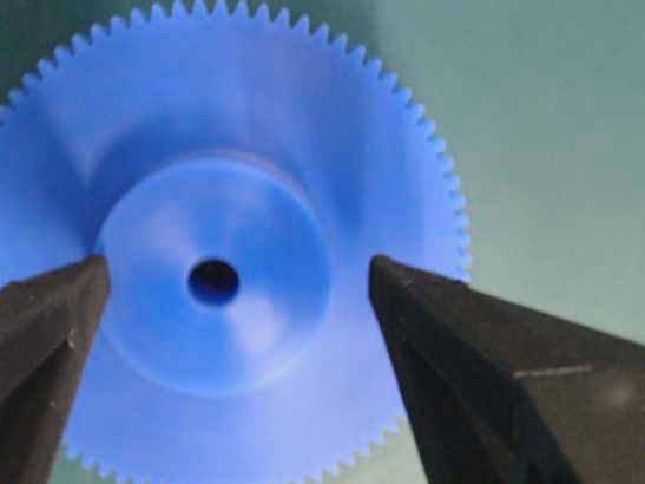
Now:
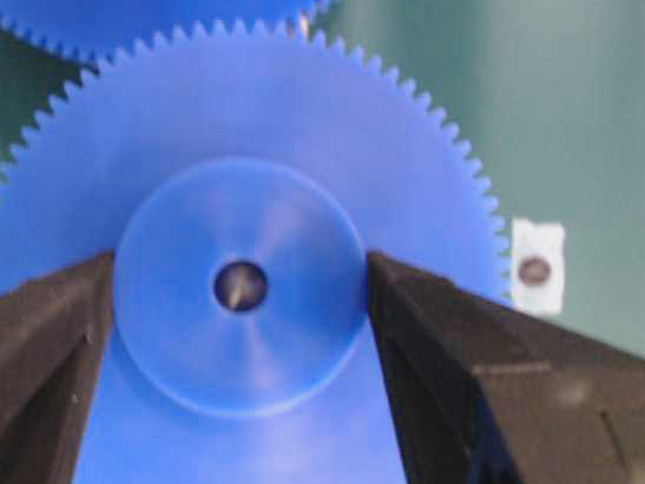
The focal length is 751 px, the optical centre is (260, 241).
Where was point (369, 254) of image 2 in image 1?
moved
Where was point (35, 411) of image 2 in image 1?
on the gripper
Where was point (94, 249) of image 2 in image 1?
moved
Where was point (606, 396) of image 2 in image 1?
on the gripper
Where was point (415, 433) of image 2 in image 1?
on the gripper
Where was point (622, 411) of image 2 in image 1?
on the gripper
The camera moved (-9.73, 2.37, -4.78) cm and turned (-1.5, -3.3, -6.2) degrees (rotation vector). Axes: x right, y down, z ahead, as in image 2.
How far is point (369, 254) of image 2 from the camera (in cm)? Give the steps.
Match in image 1: it moved, so can't triangulate
Depth by eye ≈ 16.3 cm
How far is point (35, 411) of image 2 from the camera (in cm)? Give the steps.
Match in image 1: it moves with the camera, so can't triangulate
Depth by eye ≈ 13.0 cm
